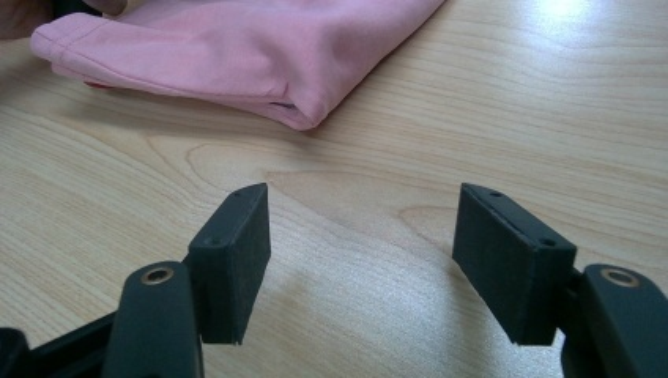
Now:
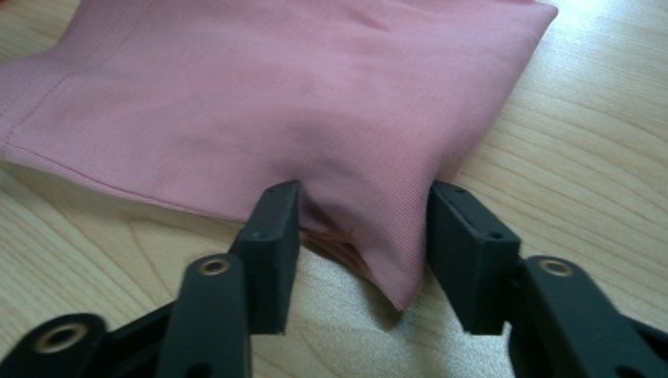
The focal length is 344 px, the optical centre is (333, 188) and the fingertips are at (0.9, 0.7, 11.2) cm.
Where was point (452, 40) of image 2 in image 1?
out of view
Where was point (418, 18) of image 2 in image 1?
out of view
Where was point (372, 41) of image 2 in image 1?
out of view
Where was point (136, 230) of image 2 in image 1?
[151, 141]
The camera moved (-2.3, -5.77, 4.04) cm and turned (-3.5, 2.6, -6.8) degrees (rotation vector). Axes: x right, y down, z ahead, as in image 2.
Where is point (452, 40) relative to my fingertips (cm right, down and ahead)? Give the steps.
Same point in image 1: out of view, so can't triangulate
Depth ~ 12.6 cm
Right of the camera = (x - centre x) * depth / focal length = (452 - 333) * 12.6 / 344 = 4.4 cm
Down from the camera = (y - centre y) * depth / focal length = (40 - 188) * 12.6 / 344 = -5.4 cm
Offset = (right, down, depth) - fingertips = (4.4, -5.4, 12.6) - (0.9, 0.7, 11.2) = (3.5, -6.1, 1.4) cm
If I closed now, would that point be between the fingertips? no
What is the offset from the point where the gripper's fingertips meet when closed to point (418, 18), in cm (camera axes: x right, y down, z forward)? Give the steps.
Same point in image 1: out of view, so can't triangulate
Depth ~ 14.8 cm
Right of the camera = (x - centre x) * depth / focal length = (418 - 333) * 14.8 / 344 = 3.7 cm
Down from the camera = (y - centre y) * depth / focal length = (18 - 188) * 14.8 / 344 = -7.3 cm
Offset = (right, down, depth) - fingertips = (3.7, -7.3, 14.8) - (0.9, 0.7, 11.2) = (2.8, -8.0, 3.6) cm
If I closed now, would that point be between the fingertips? no
